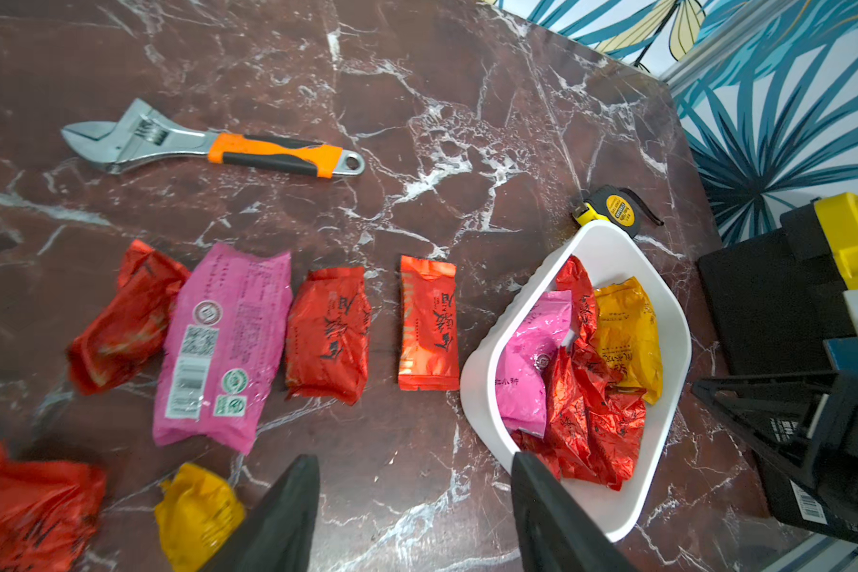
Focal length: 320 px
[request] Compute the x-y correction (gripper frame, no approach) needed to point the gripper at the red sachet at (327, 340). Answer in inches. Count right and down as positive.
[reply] -2.3, 1.6
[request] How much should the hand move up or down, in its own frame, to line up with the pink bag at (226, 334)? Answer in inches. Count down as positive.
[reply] 1.2
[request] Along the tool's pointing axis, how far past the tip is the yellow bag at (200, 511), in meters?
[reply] 0.033
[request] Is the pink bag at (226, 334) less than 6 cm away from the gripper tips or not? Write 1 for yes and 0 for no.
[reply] 0
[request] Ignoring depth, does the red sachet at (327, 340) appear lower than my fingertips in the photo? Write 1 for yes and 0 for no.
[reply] 0
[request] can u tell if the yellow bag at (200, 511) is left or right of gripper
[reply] left
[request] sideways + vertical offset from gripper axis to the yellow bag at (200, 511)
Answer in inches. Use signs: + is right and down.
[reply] -4.2, 3.1
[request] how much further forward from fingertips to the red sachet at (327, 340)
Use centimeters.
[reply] 11.5
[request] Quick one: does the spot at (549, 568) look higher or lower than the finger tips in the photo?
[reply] lower
